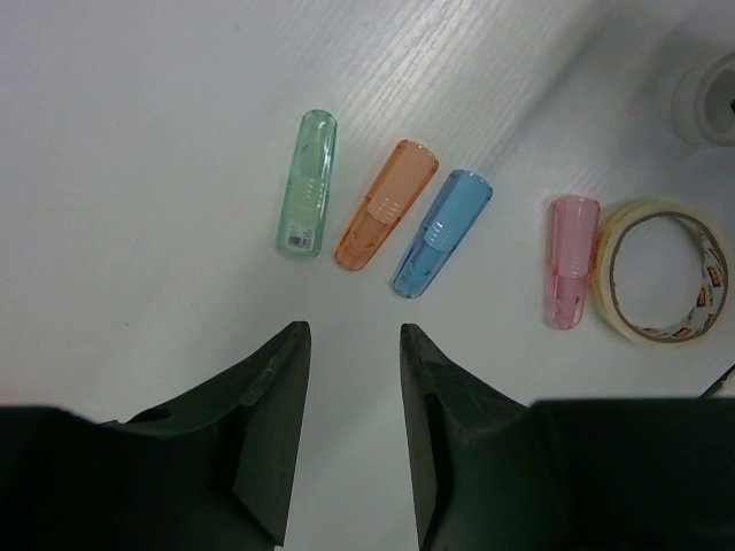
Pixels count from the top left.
Q1. Please give distance of pixel <422, 266> from pixel <632, 77>.
(1) 6.4 inches
(2) 21.7 inches
(3) 11.8 inches
A1. 1

Q2. Please give distance of pixel <117, 522> from pixel <380, 419>.
(1) 16.6 inches
(2) 10.9 inches
(3) 25.1 inches
(4) 7.2 inches
A2. 2

Q3. Please give distance of pixel <283, 162> from pixel <69, 233>.
(1) 5.5 inches
(2) 10.9 inches
A3. 1

Q4. Pixel <117, 522> further away than pixel <380, 419>?
(1) No
(2) Yes
A4. 1

Q5. How far does the camera sit from pixel <283, 162>?
(1) 5.4 inches
(2) 10.3 inches
(3) 19.7 inches
A5. 2

